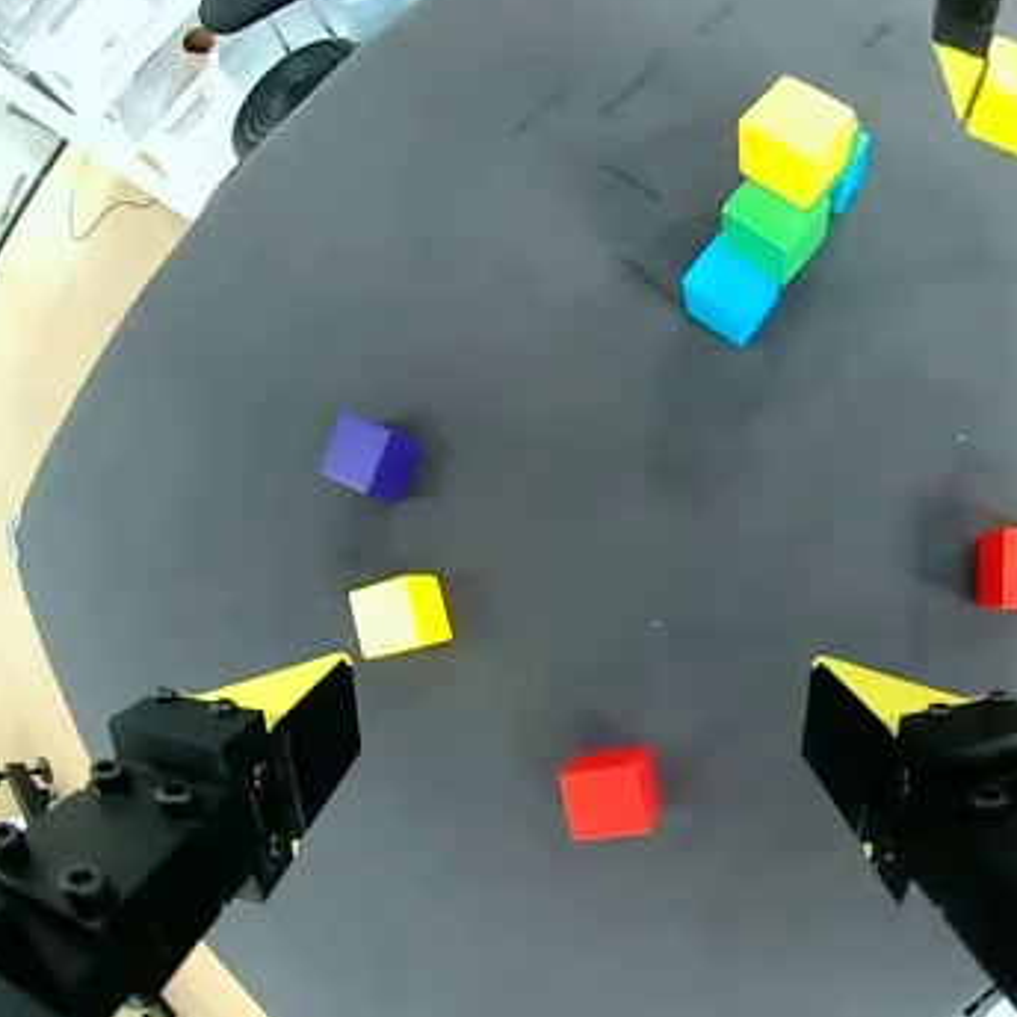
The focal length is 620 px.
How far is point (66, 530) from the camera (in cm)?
35.9
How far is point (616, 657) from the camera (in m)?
0.246
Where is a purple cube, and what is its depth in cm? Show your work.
Pixel: (368, 456)
Edges: (361, 496), (386, 423)
Apparent size = sqrt((386 - 361)^2 + (496 - 423)^2) = 77 px
Real size ≈ 3.4 cm
Distance from the camera = focal length * real size / apparent size = 620 * 3.4 / 77 = 27.4 cm
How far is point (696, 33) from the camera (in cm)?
30.3
